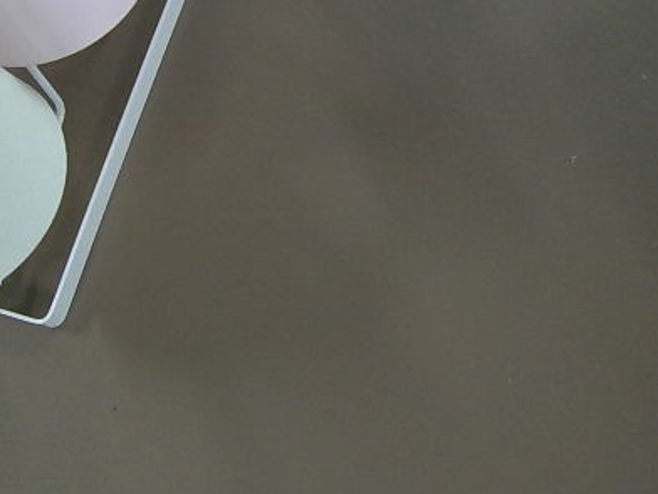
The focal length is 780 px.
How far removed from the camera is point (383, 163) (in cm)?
31.9

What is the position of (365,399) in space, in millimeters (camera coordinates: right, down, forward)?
(14, 57, 300)

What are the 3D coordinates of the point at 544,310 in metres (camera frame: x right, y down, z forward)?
(0.083, 0.024, 0.304)

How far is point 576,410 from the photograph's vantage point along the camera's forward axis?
0.973 ft

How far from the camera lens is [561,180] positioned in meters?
0.314

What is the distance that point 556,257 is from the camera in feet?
1.011

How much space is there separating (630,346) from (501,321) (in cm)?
4.8

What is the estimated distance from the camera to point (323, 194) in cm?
31.7

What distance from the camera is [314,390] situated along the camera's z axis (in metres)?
0.302

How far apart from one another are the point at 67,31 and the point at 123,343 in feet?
0.423

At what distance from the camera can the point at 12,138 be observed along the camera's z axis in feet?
0.690

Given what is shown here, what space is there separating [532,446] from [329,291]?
0.094 m

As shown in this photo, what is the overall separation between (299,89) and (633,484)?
0.651 ft

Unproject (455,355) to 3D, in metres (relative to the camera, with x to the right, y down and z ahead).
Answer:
(0.048, 0.041, 0.302)

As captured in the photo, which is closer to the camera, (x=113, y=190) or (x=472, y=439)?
(x=472, y=439)

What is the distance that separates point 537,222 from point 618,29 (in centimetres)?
9.2

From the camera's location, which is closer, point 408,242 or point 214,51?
point 408,242

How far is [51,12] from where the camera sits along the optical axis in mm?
224

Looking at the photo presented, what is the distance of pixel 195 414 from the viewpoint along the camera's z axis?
11.88 inches

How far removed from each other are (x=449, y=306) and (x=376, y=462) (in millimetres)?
65

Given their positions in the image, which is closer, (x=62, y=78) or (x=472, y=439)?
(x=472, y=439)
